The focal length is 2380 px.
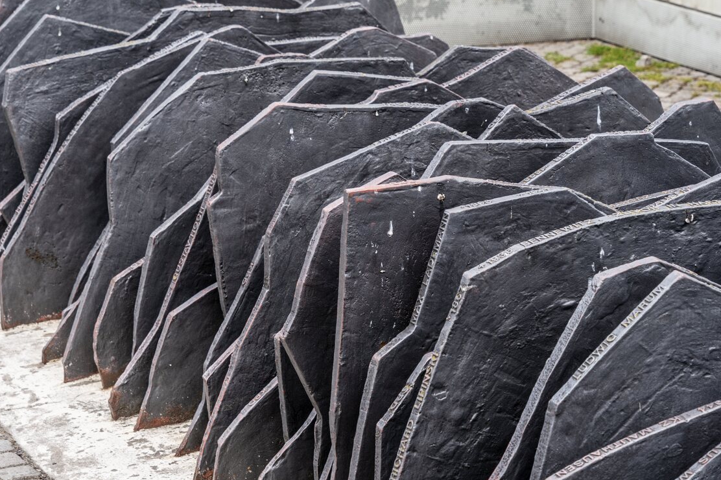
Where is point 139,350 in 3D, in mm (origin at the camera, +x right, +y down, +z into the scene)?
(-855, 426, 9207)

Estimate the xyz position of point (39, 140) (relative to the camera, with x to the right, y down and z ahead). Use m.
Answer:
(-1.43, -0.45, 10.62)

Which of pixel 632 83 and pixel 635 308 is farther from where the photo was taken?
pixel 632 83

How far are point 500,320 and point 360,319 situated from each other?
2.27 ft

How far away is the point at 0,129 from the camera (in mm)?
11514

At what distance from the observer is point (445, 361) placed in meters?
6.14

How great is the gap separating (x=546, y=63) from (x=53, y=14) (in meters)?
2.63

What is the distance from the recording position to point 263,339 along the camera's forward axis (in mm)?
7944

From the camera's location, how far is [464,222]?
20.9 ft

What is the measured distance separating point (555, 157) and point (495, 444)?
1.63 m

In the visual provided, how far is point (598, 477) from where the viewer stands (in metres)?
5.49

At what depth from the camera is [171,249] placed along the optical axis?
918 cm

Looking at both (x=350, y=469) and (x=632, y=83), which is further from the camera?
(x=632, y=83)

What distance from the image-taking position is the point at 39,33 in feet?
36.2

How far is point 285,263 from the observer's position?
7718 millimetres

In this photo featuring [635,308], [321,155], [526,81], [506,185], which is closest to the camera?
[635,308]

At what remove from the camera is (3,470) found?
27.7 ft

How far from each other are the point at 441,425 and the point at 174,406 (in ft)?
9.84

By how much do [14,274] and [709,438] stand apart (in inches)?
215

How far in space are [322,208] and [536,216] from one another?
4.07 feet

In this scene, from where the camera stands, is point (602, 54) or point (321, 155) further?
point (602, 54)

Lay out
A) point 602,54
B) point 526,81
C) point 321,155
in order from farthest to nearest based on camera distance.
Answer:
1. point 602,54
2. point 526,81
3. point 321,155

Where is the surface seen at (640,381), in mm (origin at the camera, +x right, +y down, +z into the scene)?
(662, 333, 5629)
